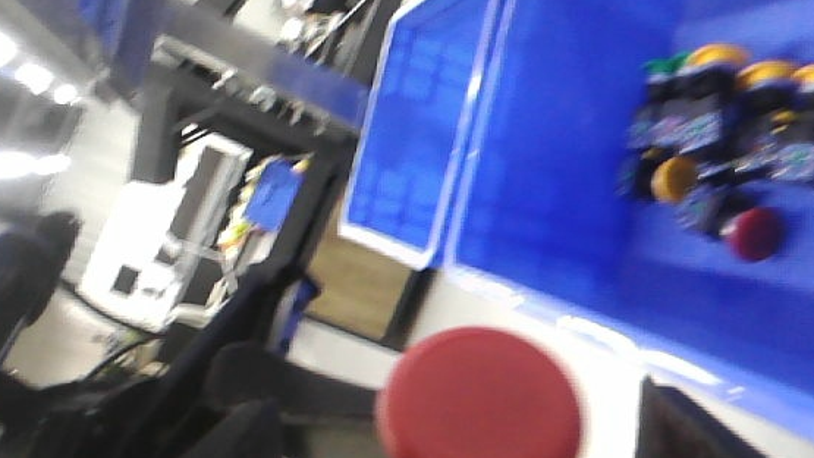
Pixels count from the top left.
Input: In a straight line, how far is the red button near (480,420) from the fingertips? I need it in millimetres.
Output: approximately 7 millimetres
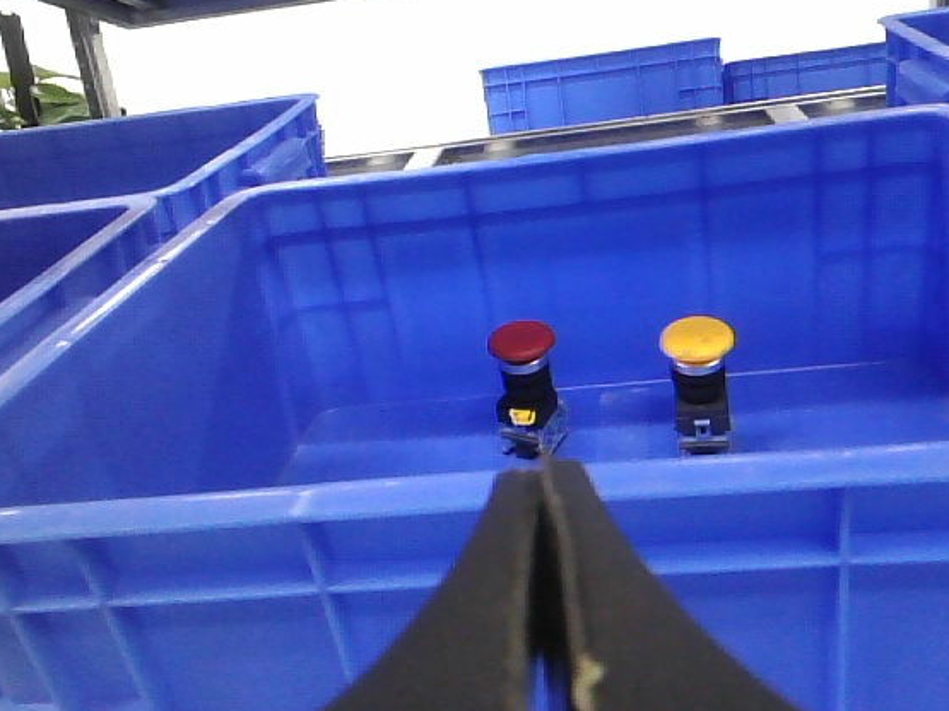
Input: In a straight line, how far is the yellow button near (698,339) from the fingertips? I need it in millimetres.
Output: approximately 330 millimetres
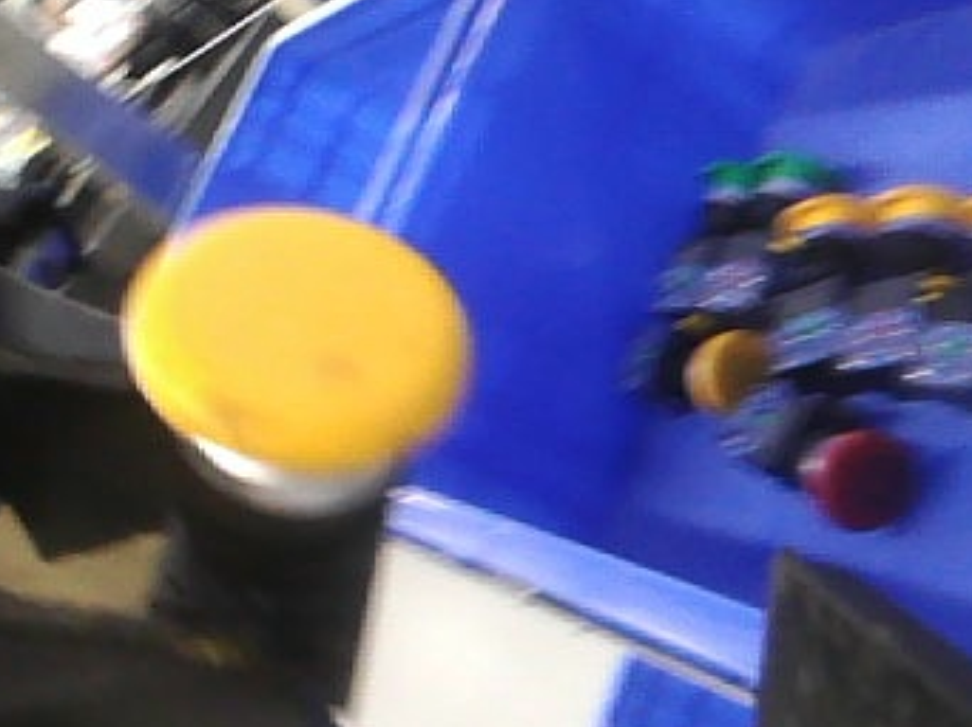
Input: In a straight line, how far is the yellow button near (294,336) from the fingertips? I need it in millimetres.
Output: approximately 41 millimetres
